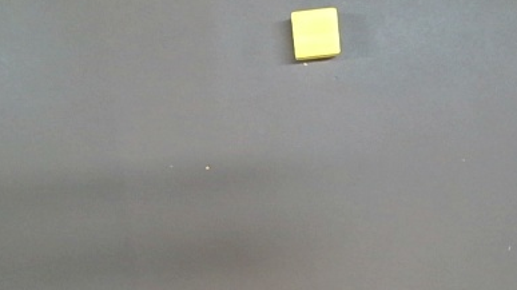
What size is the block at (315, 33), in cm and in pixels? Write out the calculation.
Actual size ≈ 5.2 cm
Edge pixels: (313, 10), (318, 59)
Size in pixels = sqrt((318 - 313)^2 + (59 - 10)^2) = 49 px
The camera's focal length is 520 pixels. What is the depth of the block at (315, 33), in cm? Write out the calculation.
Distance = focal length * actual size / size in pixels = 520 * 5.2 / 49 = 55.2 cm
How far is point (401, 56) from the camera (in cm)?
60.9
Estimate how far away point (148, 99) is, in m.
0.62
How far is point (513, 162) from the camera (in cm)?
62.9
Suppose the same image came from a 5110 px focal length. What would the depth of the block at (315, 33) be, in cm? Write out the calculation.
Distance = focal length * actual size / size in pixels = 5110 * 5.2 / 49 = 542.3 cm
